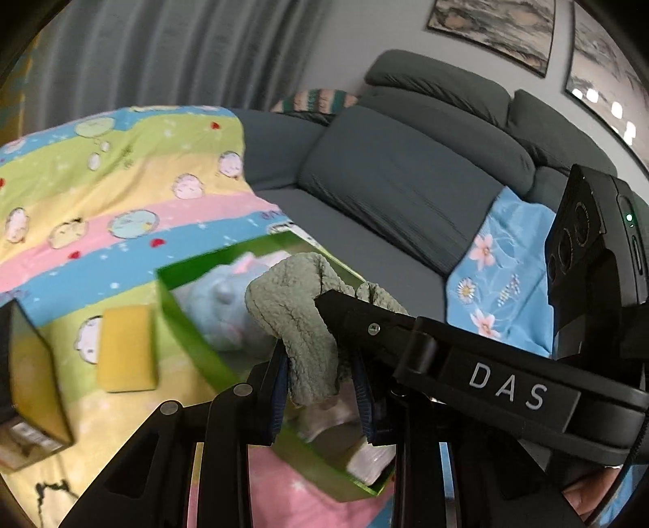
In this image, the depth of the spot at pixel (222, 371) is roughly 7 inches.
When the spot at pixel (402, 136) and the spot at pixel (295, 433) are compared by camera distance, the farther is the spot at pixel (402, 136).
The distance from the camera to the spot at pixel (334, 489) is 6 inches.
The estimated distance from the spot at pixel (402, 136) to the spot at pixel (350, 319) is 29 inches.
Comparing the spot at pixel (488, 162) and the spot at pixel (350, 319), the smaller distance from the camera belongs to the spot at pixel (350, 319).
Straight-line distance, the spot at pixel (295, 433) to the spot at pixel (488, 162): 34 inches.
